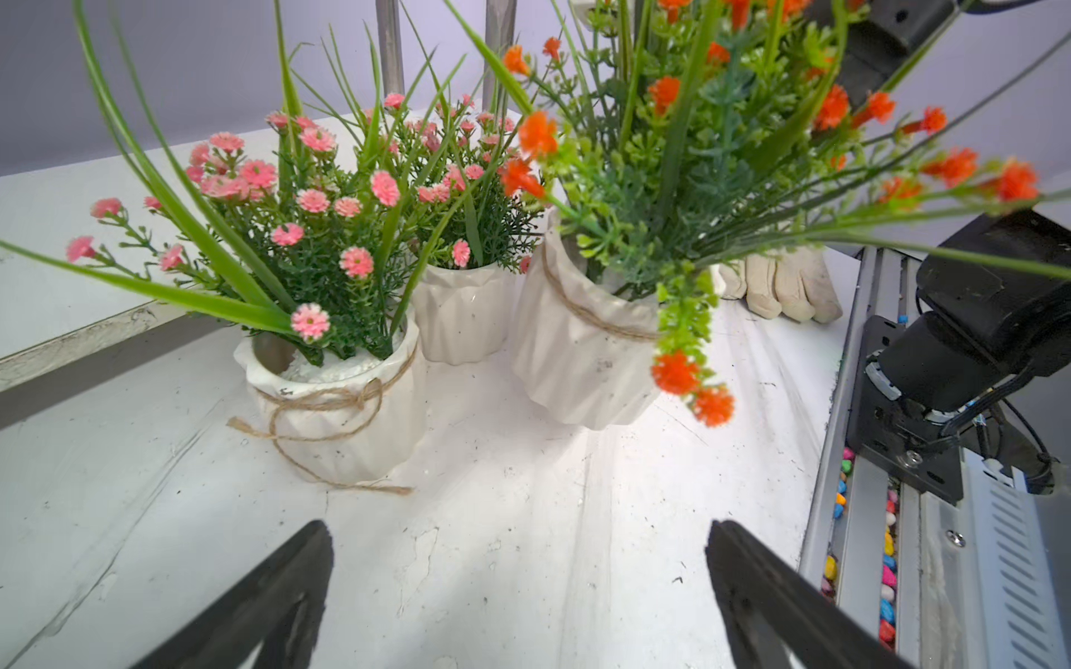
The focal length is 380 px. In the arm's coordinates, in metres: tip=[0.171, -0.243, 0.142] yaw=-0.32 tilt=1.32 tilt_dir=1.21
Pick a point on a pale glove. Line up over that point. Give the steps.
Pale glove: at (786, 284)
Spot straight below the gripper: (493, 656)
Offset right in the picture ≈ 0.302 m
Offset up in the picture ≈ 0.301 m
Picture right, in the arm's axes = (cos(yaw), sin(yaw)) = (cos(-0.32), sin(-0.32)) = (0.949, -0.315)
Picture up, in the arm's axes = (-sin(yaw), cos(yaw)) = (0.315, 0.949)
Move = offset right × picture right + offset up × picture up = 0.302 × (0.949, -0.315) + 0.301 × (0.315, 0.949) = (0.381, 0.191) m
Target = tip + move = (0.171, -0.243) + (0.381, 0.191) = (0.552, -0.052) m
Distance to move = √(0.381² + 0.191²) = 0.426 m
Lined up before moving (within 0.02 m)? 0.426 ≥ 0.02, so no
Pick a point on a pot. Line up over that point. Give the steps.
Pot: at (463, 300)
Spot straight below the gripper: (493, 656)
Offset right in the picture ≈ -0.036 m
Offset up in the picture ≈ 0.165 m
Picture right, in the arm's axes = (cos(yaw), sin(yaw)) = (cos(-0.32), sin(-0.32)) = (0.949, -0.315)
Picture up, in the arm's axes = (-sin(yaw), cos(yaw)) = (0.315, 0.949)
Move = offset right × picture right + offset up × picture up = -0.036 × (0.949, -0.315) + 0.165 × (0.315, 0.949) = (0.018, 0.168) m
Target = tip + move = (0.171, -0.243) + (0.018, 0.168) = (0.189, -0.075) m
Distance to move = √(0.018² + 0.168²) = 0.169 m
Lined up before moving (within 0.02 m)? 0.169 ≥ 0.02, so no
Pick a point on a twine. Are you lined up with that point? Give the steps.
Twine: at (351, 400)
Spot straight below the gripper: (493, 656)
Offset right in the picture ≈ -0.078 m
Offset up in the picture ≈ 0.075 m
Picture right, in the arm's axes = (cos(yaw), sin(yaw)) = (cos(-0.32), sin(-0.32)) = (0.949, -0.315)
Picture up, in the arm's axes = (-sin(yaw), cos(yaw)) = (0.315, 0.949)
Move = offset right × picture right + offset up × picture up = -0.078 × (0.949, -0.315) + 0.075 × (0.315, 0.949) = (-0.050, 0.096) m
Target = tip + move = (0.171, -0.243) + (-0.050, 0.096) = (0.121, -0.147) m
Distance to move = √((-0.050)² + 0.096²) = 0.108 m
Lined up (within 0.02 m)? 0.108 ≥ 0.02, so no
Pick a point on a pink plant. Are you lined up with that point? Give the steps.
Pink plant: at (310, 321)
Spot straight below the gripper: (493, 656)
Offset right in the picture ≈ -0.072 m
Offset up in the picture ≈ 0.056 m
Picture right, in the arm's axes = (cos(yaw), sin(yaw)) = (cos(-0.32), sin(-0.32)) = (0.949, -0.315)
Picture up, in the arm's axes = (-sin(yaw), cos(yaw)) = (0.315, 0.949)
Move = offset right × picture right + offset up × picture up = -0.072 × (0.949, -0.315) + 0.056 × (0.315, 0.949) = (-0.051, 0.076) m
Target = tip + move = (0.171, -0.243) + (-0.051, 0.076) = (0.120, -0.167) m
Distance to move = √((-0.051)² + 0.076²) = 0.092 m
Lined up (within 0.02 m)? 0.092 ≥ 0.02, so no
